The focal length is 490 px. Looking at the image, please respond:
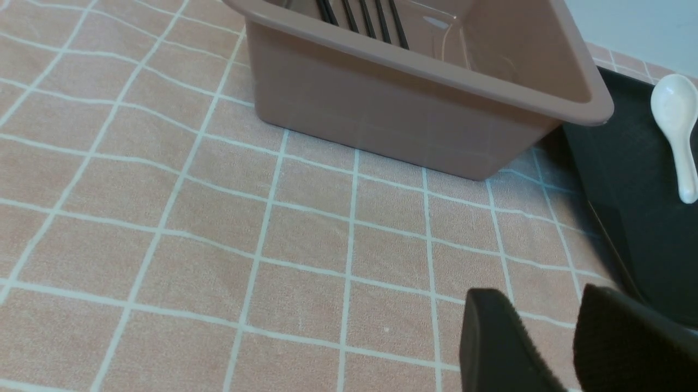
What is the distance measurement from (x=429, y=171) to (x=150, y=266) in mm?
190

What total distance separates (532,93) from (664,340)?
19.8cm

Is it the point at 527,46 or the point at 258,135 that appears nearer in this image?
the point at 258,135

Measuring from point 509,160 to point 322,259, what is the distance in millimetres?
143

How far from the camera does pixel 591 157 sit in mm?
397

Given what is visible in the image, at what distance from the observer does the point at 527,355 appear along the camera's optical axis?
0.087 meters

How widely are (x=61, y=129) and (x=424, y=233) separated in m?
0.211

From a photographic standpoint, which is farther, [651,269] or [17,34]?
[651,269]

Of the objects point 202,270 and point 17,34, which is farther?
point 17,34

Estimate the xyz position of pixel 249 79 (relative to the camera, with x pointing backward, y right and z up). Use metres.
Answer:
(-0.346, -0.071, 0.086)

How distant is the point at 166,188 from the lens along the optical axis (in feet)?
0.860

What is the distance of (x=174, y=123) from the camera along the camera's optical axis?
0.970 feet

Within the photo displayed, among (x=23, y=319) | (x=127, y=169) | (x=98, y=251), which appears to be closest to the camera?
(x=23, y=319)

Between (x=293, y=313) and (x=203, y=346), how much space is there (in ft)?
0.144

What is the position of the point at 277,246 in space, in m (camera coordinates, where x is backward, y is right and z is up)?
(-0.260, -0.039, -0.023)

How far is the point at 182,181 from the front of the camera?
0.270 meters

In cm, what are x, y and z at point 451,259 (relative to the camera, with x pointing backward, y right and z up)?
(-29.3, 5.9, -3.5)

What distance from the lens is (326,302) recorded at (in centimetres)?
24.8

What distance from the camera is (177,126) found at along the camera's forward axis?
0.968ft

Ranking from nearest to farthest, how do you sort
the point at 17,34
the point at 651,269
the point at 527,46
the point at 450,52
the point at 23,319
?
the point at 23,319 < the point at 17,34 < the point at 651,269 < the point at 527,46 < the point at 450,52

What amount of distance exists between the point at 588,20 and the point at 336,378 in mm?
514

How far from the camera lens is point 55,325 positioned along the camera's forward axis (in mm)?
200

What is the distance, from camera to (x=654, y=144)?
17.81 inches
